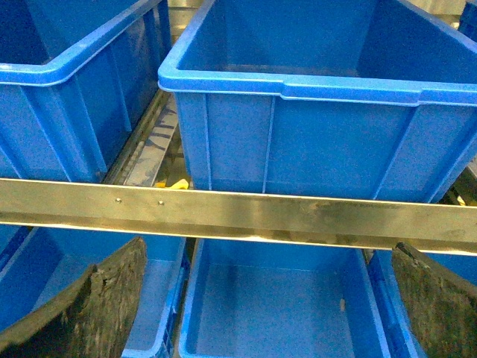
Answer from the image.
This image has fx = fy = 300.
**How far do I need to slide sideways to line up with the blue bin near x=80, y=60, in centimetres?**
Best guess: 18.0 centimetres to the left.

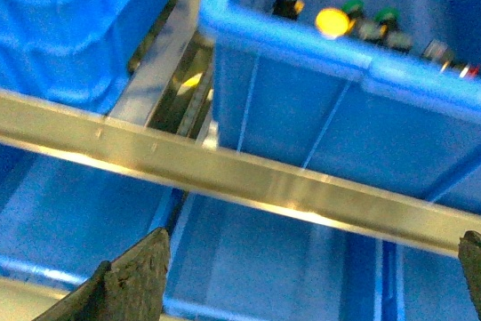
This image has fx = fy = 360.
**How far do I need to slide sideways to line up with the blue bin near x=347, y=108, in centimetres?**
Best guess: 4.2 centimetres to the right.

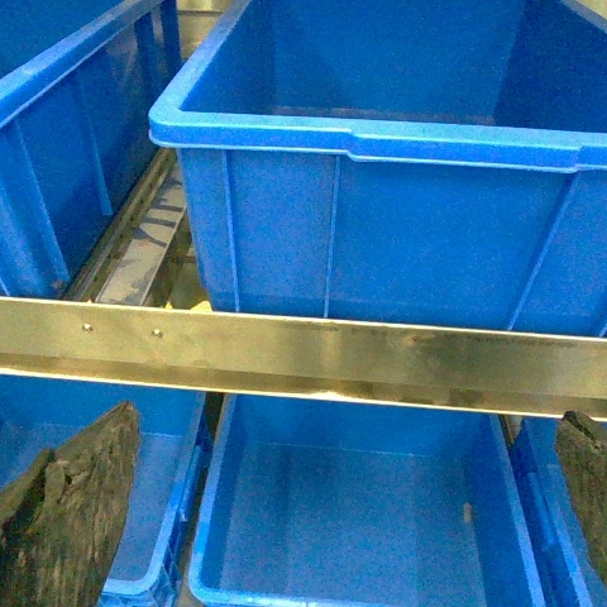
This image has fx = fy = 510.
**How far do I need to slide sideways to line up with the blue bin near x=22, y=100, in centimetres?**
Best guess: 18.2 centimetres to the left.

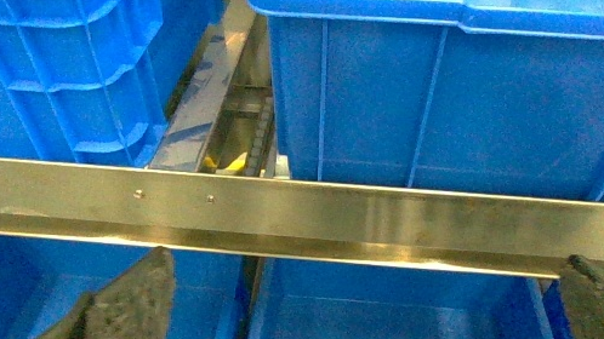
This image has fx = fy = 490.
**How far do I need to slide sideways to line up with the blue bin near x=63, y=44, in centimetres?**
Best guess: 17.2 centimetres to the left.

